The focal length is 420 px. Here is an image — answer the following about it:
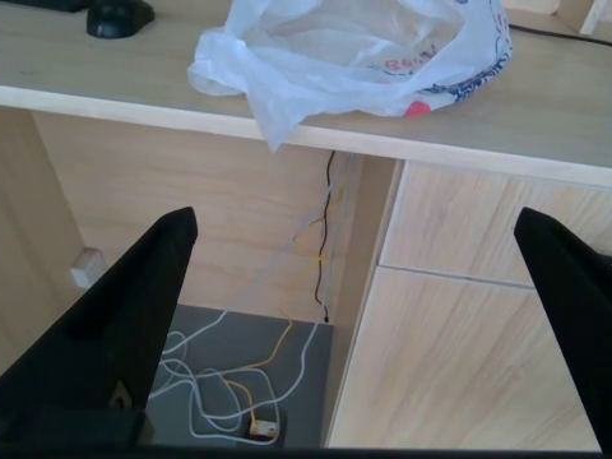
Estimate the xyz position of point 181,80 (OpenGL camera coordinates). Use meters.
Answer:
(-0.117, 0.141, -0.407)

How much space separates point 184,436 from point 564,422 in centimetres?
88.6

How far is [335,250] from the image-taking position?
3.526 feet

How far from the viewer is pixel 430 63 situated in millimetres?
343

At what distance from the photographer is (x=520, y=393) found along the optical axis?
57.8 cm

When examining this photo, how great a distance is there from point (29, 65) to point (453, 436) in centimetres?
76.6

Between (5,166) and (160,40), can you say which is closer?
(160,40)

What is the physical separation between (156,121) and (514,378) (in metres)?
0.543

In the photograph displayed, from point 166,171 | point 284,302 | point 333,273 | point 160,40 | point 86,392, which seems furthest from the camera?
point 284,302

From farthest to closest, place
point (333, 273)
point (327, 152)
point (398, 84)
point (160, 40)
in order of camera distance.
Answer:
point (333, 273) > point (327, 152) > point (160, 40) > point (398, 84)

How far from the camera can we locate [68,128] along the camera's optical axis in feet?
3.203

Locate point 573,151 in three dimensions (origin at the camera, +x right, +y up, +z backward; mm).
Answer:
(235, 69, -356)

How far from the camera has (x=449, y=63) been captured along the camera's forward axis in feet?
1.176

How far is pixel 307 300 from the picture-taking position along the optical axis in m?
1.234

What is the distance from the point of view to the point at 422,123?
370 mm

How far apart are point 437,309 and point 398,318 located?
0.049 metres

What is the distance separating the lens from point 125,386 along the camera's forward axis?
0.277ft

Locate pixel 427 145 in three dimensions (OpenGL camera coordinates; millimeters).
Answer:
(102, 70, -347)

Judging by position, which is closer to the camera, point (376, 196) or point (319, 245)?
point (376, 196)

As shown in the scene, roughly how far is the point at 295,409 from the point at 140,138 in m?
0.794

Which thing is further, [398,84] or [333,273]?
[333,273]

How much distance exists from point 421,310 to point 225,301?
0.925 meters

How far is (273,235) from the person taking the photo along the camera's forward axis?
1.102 meters
